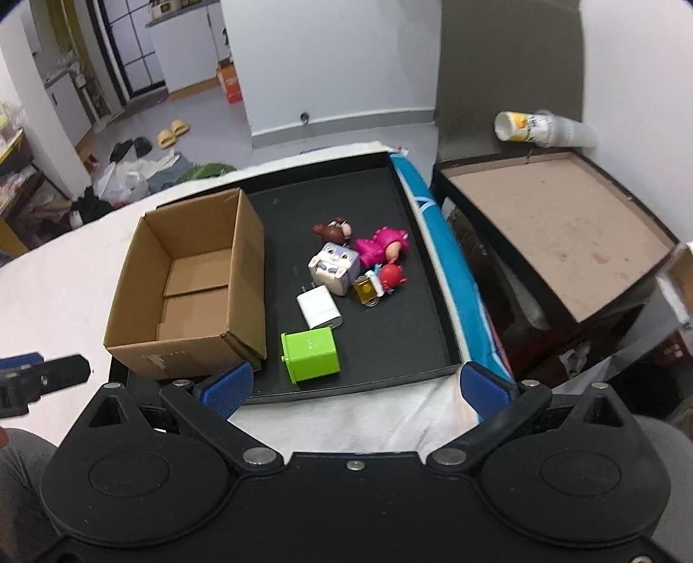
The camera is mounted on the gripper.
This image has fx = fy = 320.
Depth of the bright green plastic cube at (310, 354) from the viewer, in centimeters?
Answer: It's 29.5 centimeters away.
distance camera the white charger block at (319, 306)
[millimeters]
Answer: About 357 millimeters.
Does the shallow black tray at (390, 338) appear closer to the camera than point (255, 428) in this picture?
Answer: no
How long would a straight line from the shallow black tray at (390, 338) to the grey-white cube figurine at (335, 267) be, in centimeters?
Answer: It's about 10.0 centimeters.
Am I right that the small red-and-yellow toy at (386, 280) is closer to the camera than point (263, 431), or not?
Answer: no
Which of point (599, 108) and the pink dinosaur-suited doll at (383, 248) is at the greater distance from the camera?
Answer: Point (599, 108) is the farther one.
